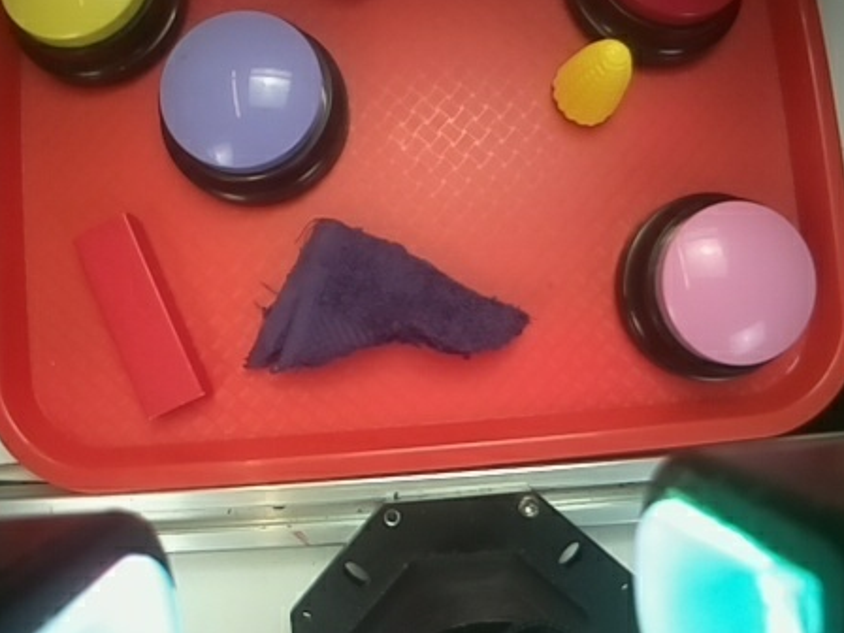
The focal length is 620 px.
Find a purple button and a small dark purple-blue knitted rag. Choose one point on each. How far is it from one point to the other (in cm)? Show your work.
Purple button: at (243, 76), depth ≈ 26.4 cm
Small dark purple-blue knitted rag: at (357, 292), depth ≈ 28.0 cm
Offset in the image plane ≈ 10.4 cm
Depth offset = 28.0 - 26.4 = 1.6 cm
Total distance = √(offset in the image plane² + depth offset²) = √(10.4² + 1.6²) = 10.5 cm
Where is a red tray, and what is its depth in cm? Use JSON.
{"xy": [460, 168], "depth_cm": 29.9}
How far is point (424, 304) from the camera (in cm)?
28.1
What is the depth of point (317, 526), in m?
0.289
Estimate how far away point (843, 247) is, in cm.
28.4
